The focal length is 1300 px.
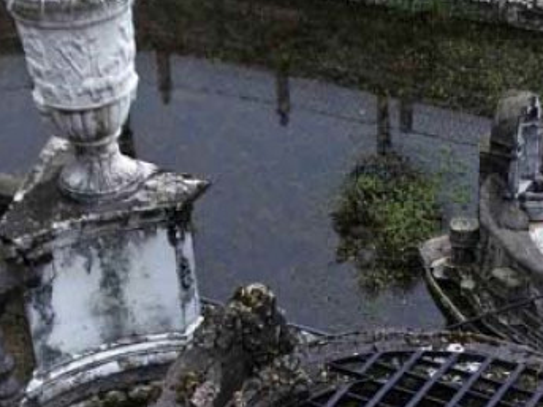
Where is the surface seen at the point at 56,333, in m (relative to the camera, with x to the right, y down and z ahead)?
(-1.44, 0.88, 8.97)

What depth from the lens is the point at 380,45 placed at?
21.4m

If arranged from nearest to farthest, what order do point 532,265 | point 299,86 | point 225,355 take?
point 225,355, point 532,265, point 299,86

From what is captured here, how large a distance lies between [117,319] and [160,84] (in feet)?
37.0

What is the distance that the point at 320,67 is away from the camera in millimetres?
20743

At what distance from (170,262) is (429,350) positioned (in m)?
1.94

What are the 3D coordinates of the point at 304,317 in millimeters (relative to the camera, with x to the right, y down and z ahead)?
(384, 1319, 15023)

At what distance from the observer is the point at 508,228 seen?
48.2 ft

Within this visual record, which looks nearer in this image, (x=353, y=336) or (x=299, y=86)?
(x=353, y=336)

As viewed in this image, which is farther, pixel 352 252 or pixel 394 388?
pixel 352 252

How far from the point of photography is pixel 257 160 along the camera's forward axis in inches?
708

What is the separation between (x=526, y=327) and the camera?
13.1 m

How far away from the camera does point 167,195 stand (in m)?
8.90

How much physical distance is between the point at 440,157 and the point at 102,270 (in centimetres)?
985

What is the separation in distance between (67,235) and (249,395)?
5.64ft

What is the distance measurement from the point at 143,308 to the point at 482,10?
14035mm

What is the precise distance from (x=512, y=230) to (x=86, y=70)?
7433 millimetres

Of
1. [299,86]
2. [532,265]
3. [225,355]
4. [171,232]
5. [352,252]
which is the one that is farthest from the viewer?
[299,86]

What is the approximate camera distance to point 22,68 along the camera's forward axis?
21050 millimetres

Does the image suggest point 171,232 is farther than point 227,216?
No

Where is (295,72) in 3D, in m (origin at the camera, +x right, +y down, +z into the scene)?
(0.38, -2.07, 20.63)

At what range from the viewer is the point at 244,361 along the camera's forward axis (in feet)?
25.9

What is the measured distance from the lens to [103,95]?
8.53 metres
